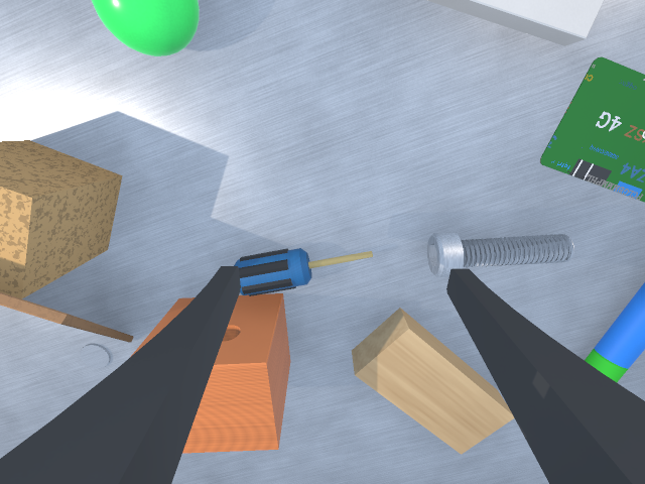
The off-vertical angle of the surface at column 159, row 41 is 25°.
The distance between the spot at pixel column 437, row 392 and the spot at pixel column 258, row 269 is 5.3 inches.
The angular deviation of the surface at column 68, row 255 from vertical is 0°.
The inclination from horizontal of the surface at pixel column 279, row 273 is 6°.
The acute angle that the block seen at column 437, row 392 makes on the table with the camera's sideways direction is 42°.
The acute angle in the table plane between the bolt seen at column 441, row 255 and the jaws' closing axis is 4°.
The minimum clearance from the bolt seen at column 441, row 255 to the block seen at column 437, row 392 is 1.3 inches.
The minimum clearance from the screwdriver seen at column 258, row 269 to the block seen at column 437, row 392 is 1.8 inches.
